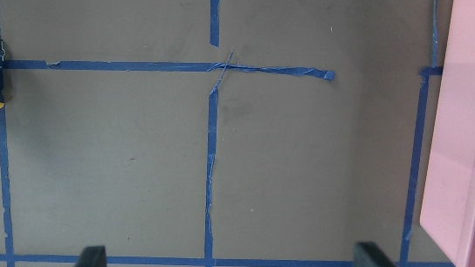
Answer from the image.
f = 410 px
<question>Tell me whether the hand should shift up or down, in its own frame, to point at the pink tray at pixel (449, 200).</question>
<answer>Down.</answer>
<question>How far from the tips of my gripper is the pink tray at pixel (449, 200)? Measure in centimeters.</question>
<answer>35.8 cm.</answer>
